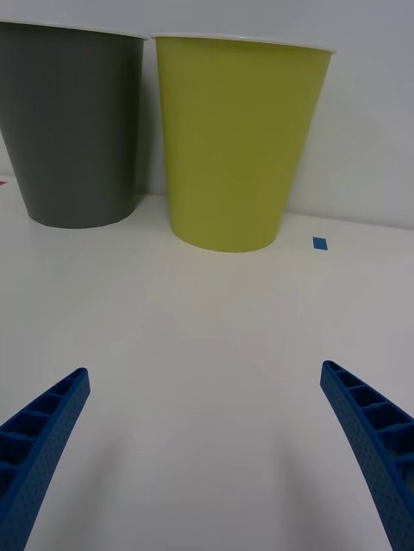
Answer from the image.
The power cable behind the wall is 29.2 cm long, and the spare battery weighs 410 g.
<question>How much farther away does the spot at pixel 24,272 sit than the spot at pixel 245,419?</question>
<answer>~13.0 cm</answer>
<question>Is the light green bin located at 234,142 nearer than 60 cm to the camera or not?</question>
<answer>yes</answer>
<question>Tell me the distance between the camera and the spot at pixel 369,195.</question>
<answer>~54.2 cm</answer>
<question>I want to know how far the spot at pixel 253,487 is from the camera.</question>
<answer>~19.8 cm</answer>
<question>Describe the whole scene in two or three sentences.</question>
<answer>Two tapered containers, one dark gray and one yellow-green, stand side by side on a white surface against a pale wall. A small blue square lies on the surface to the right of the yellow-green container, and a bit of red shows at the left edge. Two blue ribbed gripper fingers reach in from the lower corners.</answer>
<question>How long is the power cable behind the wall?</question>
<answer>The power cable behind the wall is 29.2 cm long.</answer>
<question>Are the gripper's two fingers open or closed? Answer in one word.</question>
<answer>Open</answer>
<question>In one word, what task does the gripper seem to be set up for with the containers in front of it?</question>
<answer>Sorting</answer>
